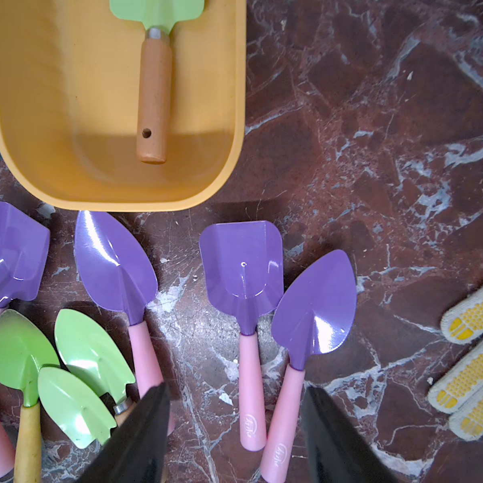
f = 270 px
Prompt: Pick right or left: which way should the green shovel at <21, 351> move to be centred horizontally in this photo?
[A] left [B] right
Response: B

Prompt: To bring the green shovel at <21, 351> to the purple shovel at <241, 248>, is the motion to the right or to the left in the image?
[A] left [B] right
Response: B

